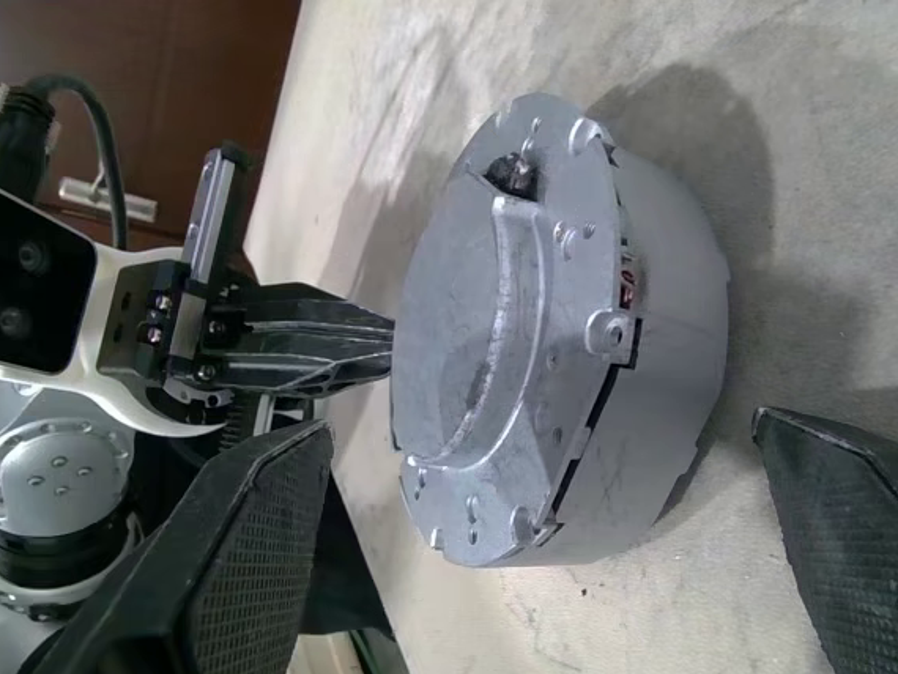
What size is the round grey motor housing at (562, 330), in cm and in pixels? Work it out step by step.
Physical size ≈ 7.6 cm
Endpoints: (470, 566), (632, 155)
Size in pixels = sqrt((632 - 470)^2 + (566 - 155)^2) = 442 px
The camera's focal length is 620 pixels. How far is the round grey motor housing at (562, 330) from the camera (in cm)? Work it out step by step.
Depth = focal length * physical size / size in pixels = 620 * 7.6 / 442 = 10.7 cm
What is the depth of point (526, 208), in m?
0.107
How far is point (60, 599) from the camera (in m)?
0.273
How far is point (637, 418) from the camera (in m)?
0.097
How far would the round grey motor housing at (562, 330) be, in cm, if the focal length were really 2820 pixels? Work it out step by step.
Depth = focal length * physical size / size in pixels = 2820 * 7.6 / 442 = 48.5 cm
